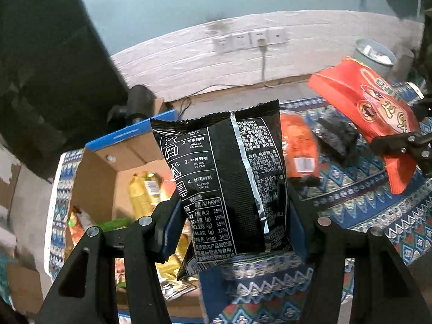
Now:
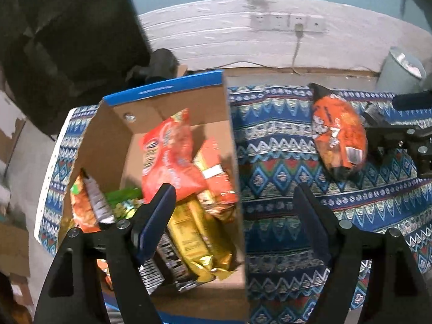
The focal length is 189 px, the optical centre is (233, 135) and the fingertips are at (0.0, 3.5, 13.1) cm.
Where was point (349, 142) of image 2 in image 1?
[298, 153]
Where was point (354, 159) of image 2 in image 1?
[305, 167]
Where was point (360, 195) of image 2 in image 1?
[325, 198]
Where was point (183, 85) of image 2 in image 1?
[147, 126]
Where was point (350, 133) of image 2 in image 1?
[298, 144]
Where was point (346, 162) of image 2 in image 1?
[296, 172]
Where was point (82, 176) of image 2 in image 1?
[75, 211]
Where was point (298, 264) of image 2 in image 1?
[266, 269]
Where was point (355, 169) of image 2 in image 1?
[312, 176]
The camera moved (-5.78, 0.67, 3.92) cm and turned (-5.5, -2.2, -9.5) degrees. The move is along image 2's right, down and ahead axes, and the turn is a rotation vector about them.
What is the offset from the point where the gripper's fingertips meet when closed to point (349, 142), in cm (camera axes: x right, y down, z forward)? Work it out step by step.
Same point in image 1: (298, 153)
Lens distortion: too large to triangulate
Estimated depth ≈ 22.6 cm
Right of the camera ≈ 16.0 cm
Down from the camera ≈ 1.0 cm
From the fingertips = (right, down, depth) − fingertips = (16.0, 1.0, 22.6) − (0.0, 3.5, 13.1) = (16.0, -2.5, 9.5) cm
If I closed now, would that point be between the fingertips? no
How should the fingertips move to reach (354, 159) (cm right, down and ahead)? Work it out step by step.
Same point in image 1: (305, 167)
Lens distortion: too large to triangulate
Estimated depth ≈ 21.8 cm
Right of the camera ≈ 16.4 cm
Down from the camera ≈ 3.2 cm
From the fingertips = (right, down, depth) − fingertips = (16.4, 3.2, 21.8) − (0.0, 3.5, 13.1) = (16.4, -0.3, 8.7) cm
If I closed now, would that point be between the fingertips? no
